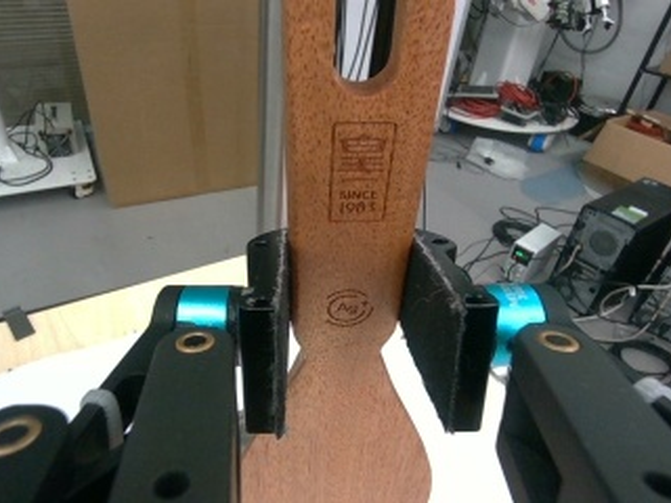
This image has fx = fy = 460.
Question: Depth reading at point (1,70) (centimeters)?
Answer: 191 centimetres

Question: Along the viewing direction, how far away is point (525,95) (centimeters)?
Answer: 262 centimetres

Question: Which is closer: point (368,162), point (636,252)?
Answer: point (368,162)

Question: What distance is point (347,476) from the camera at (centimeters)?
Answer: 12 centimetres

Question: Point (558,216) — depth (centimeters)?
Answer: 210 centimetres

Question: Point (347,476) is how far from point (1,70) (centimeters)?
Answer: 249 centimetres

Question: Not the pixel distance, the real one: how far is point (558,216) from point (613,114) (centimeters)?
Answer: 101 centimetres

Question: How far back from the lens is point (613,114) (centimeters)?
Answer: 267 centimetres

